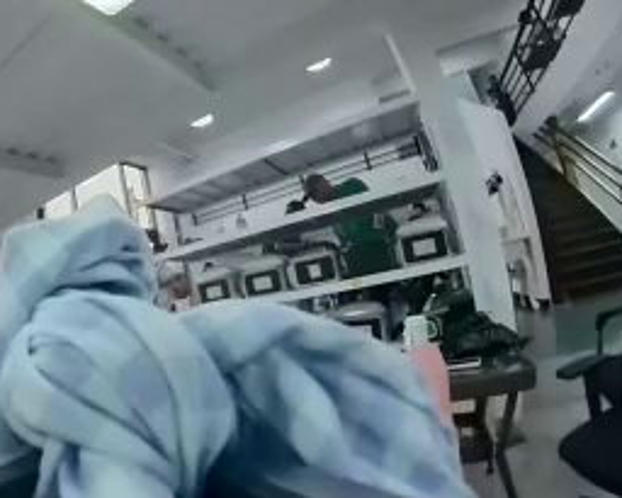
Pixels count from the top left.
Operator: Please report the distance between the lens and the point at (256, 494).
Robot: I'd estimate 7.1 centimeters.
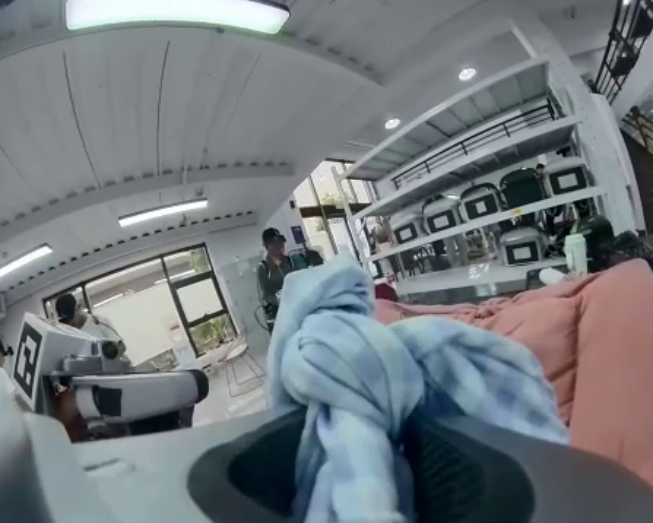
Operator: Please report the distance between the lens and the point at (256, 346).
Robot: I'd estimate 383.5 centimeters.
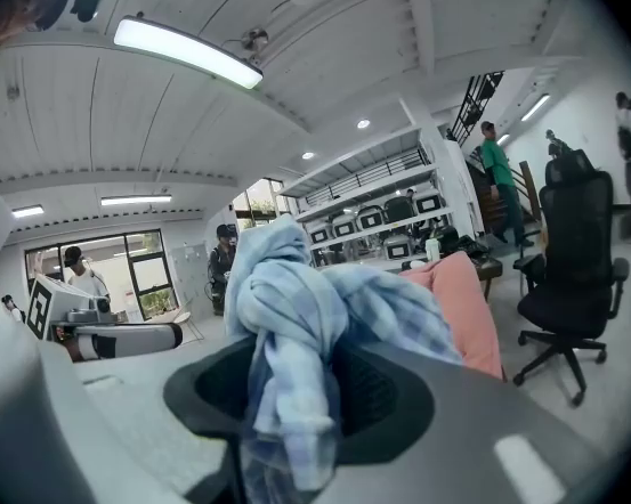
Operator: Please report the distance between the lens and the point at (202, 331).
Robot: I'd estimate 260.5 centimeters.
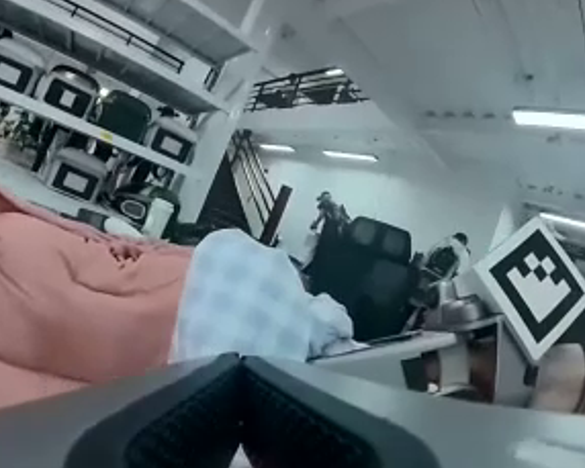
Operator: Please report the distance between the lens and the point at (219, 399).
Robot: I'd estimate 9.4 centimeters.
